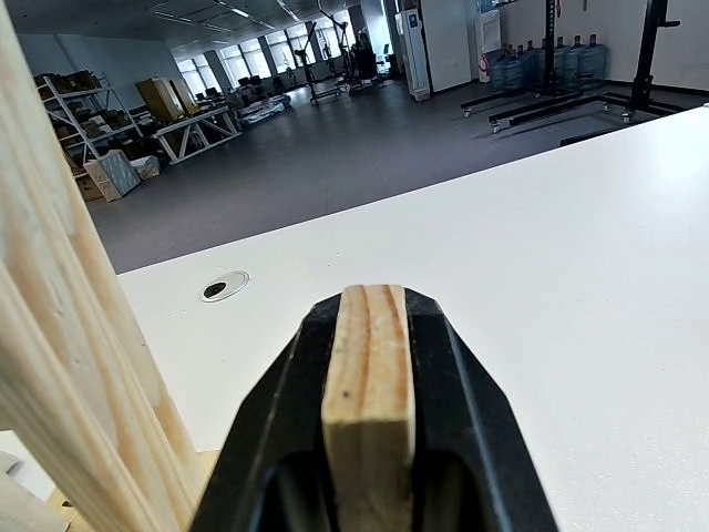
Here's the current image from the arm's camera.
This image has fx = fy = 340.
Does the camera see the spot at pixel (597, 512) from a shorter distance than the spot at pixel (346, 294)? no
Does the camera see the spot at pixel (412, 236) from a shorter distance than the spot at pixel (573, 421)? no
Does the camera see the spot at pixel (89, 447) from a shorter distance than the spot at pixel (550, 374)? yes
